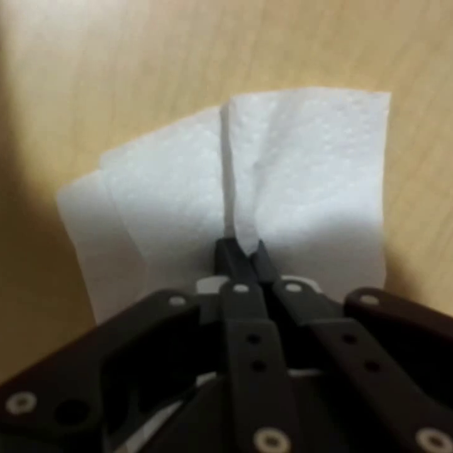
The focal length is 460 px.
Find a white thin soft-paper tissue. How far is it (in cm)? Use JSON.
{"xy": [262, 168], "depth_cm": 16.5}
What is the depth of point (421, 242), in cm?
18.3
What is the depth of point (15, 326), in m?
0.166
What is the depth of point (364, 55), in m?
0.163
